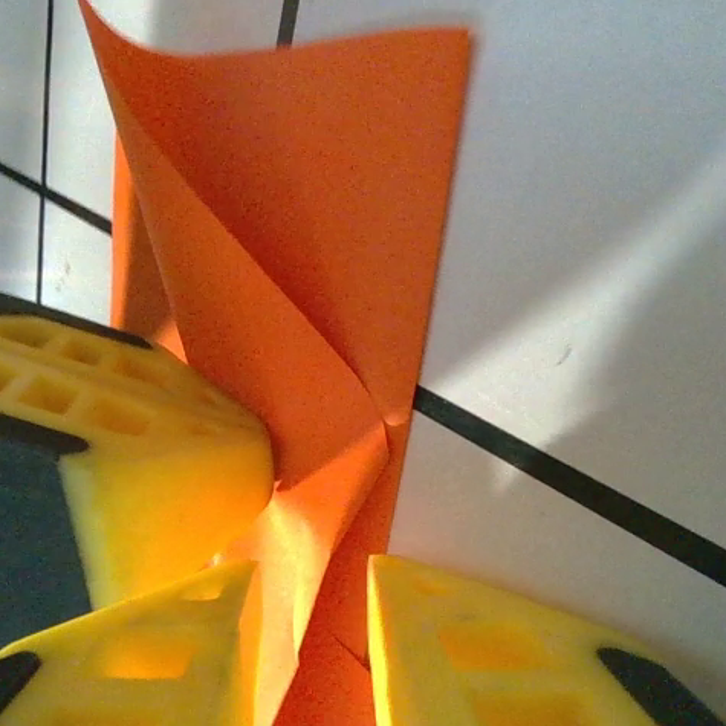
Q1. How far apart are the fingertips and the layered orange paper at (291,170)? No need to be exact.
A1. 7 cm.

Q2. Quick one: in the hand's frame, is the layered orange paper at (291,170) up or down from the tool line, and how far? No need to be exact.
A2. 6 cm up.

